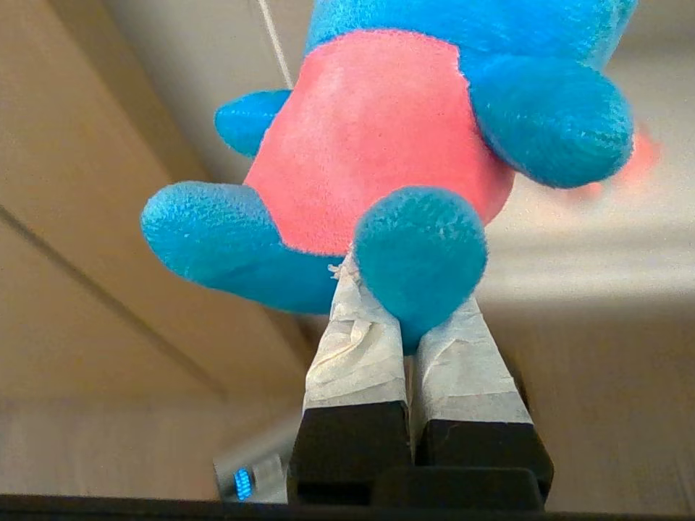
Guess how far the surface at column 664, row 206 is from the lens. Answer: 29 inches
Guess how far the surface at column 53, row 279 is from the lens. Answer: 19 inches
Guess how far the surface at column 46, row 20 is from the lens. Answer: 11 inches
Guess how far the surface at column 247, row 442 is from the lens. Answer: 27 inches
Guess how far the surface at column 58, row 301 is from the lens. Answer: 21 inches
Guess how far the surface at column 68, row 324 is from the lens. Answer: 23 inches
